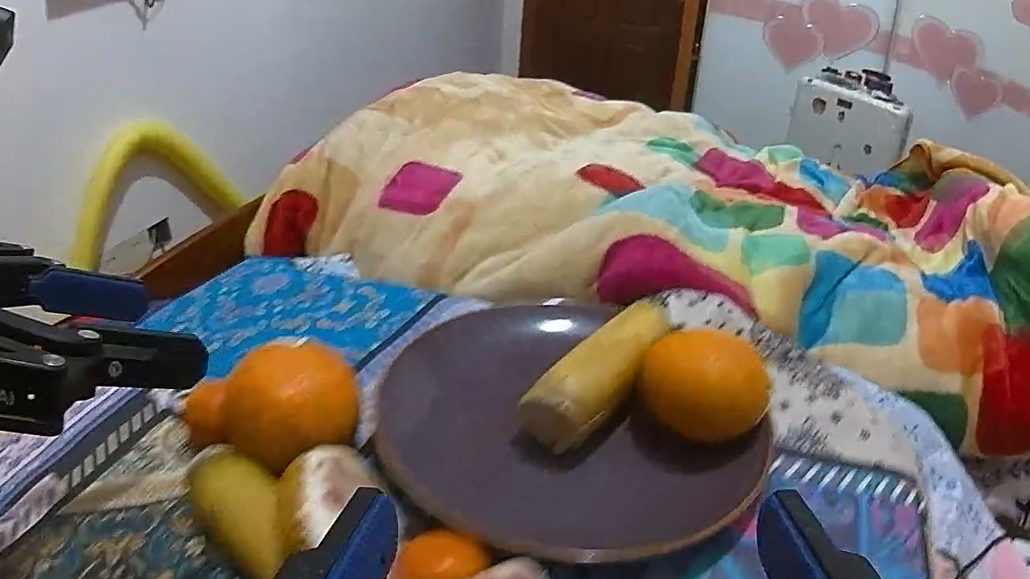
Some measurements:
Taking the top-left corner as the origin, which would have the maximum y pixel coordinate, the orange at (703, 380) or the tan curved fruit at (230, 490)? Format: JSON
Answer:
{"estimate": "the tan curved fruit"}
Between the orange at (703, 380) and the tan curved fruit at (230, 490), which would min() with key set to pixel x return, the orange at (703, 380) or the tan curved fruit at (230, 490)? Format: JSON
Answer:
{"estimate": "the tan curved fruit"}
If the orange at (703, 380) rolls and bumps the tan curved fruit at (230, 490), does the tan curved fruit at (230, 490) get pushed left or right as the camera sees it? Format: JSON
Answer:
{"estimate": "left"}
